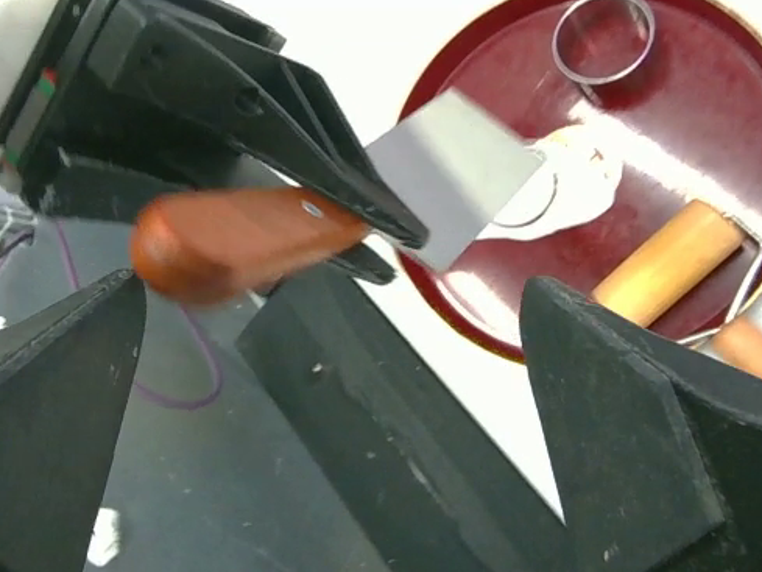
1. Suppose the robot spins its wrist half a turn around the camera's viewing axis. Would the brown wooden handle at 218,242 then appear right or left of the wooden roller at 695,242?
right
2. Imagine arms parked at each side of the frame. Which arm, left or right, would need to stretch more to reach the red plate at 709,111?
left
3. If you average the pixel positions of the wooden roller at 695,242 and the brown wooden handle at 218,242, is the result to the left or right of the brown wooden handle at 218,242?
right
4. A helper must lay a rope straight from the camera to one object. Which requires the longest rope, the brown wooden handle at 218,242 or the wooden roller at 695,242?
the wooden roller
